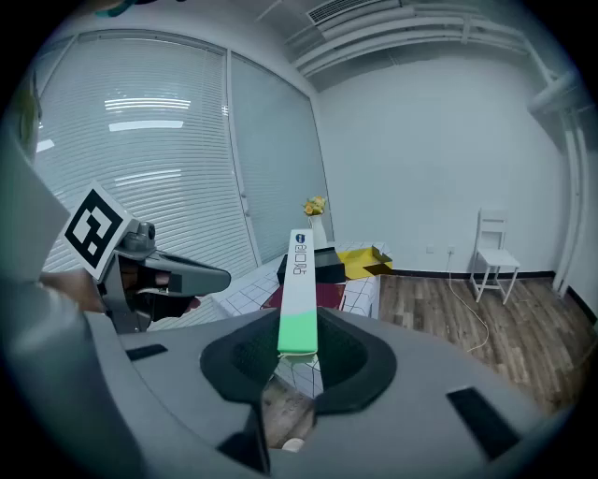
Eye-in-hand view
- Let's figure out how wide the bandage box seen at (300, 300) is. (in inches) Round it. Digits only.
= 1
